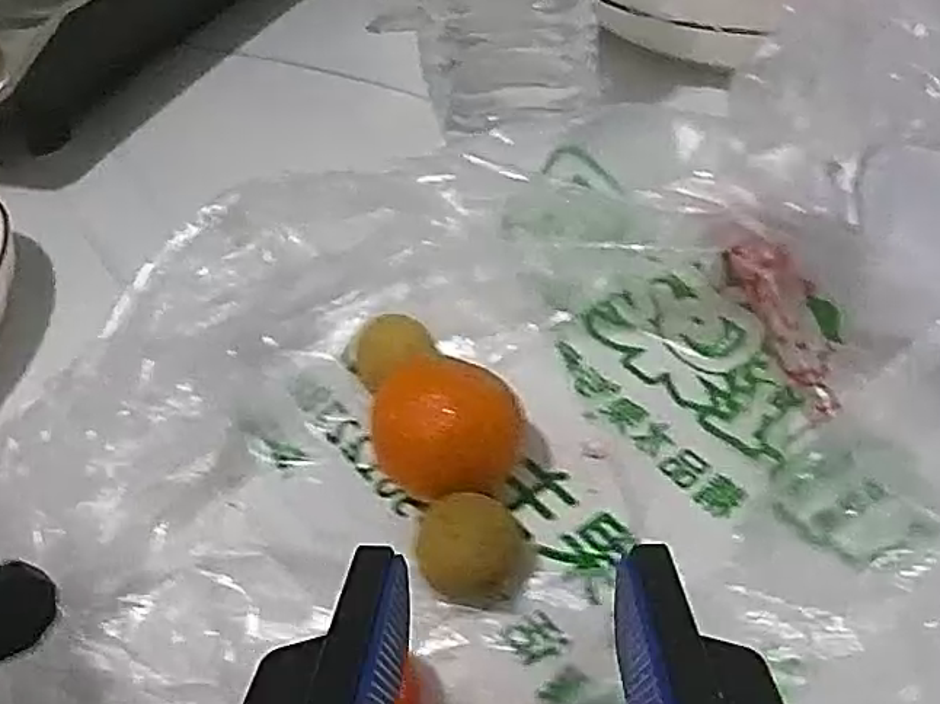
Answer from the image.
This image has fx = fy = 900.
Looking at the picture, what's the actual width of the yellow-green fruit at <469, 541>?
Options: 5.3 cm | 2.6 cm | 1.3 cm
2.6 cm
